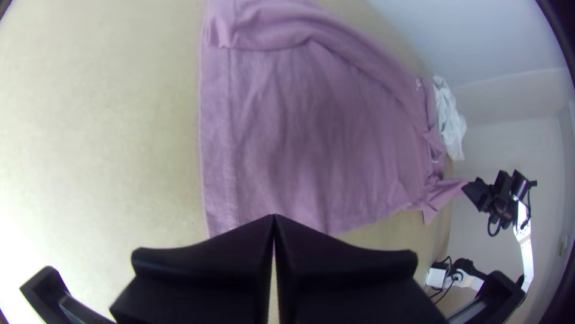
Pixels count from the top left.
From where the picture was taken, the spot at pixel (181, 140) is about 12.8 centimetres away.
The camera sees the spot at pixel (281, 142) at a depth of 16.8 centimetres.
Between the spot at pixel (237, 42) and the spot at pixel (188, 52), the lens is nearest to the spot at pixel (188, 52).
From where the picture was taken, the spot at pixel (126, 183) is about 10.8 centimetres away.
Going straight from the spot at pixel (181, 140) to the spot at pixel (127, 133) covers 3.9 centimetres.
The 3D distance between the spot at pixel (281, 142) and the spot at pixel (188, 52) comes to 10.5 centimetres.
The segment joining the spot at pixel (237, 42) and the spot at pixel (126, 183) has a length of 14.0 centimetres.
